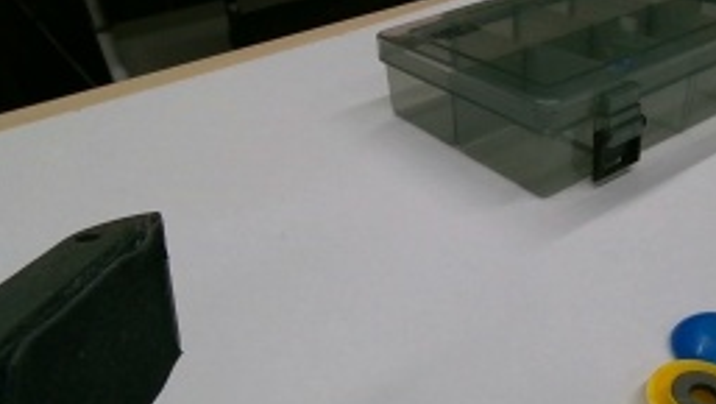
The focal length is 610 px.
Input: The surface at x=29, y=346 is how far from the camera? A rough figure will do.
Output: ~6 cm
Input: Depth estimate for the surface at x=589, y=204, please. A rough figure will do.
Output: ~25 cm
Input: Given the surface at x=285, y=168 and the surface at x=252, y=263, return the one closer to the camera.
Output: the surface at x=252, y=263
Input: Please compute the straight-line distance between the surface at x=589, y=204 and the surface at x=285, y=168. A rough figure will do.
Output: ~15 cm
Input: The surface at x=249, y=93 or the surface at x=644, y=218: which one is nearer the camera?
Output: the surface at x=644, y=218
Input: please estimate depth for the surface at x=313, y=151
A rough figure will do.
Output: ~33 cm
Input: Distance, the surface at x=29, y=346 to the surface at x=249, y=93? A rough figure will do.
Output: ~36 cm
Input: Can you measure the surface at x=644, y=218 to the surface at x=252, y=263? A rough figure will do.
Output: ~16 cm
